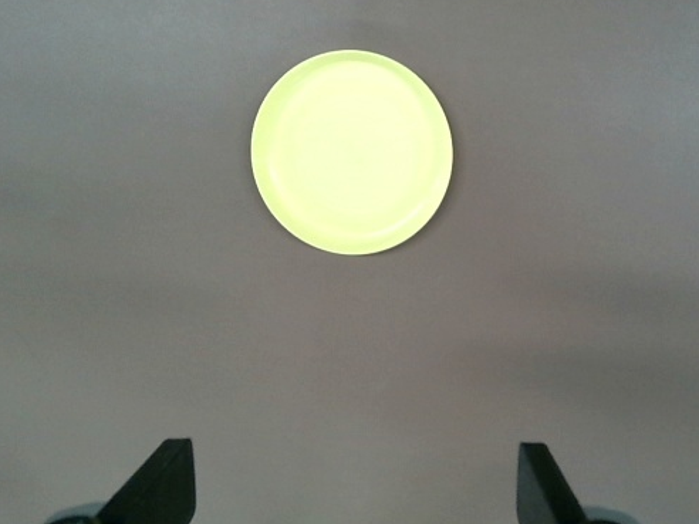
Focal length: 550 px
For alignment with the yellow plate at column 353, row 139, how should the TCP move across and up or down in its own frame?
left 28 mm and up 127 mm
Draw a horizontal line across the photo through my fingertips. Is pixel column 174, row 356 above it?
yes
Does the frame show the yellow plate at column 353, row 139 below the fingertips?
no
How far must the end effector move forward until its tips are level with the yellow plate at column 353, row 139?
approximately 367 mm
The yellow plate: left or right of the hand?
left
